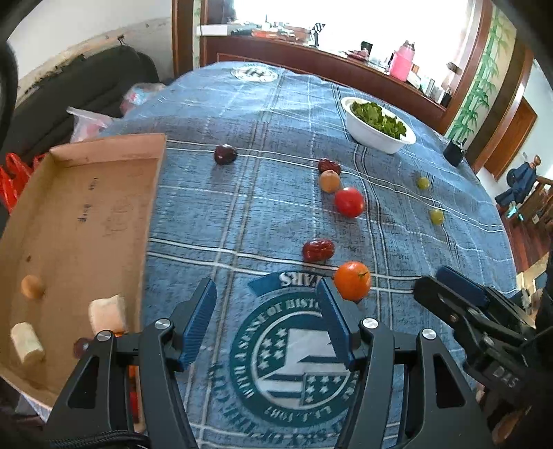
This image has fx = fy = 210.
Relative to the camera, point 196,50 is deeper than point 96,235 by 792 millimetres.
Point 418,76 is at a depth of 546 millimetres.
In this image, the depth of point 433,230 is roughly 237 millimetres.
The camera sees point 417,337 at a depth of 62 millimetres.
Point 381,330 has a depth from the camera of 69 millimetres.
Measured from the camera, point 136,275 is 156 millimetres away.
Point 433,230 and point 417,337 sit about 254 millimetres from each other.
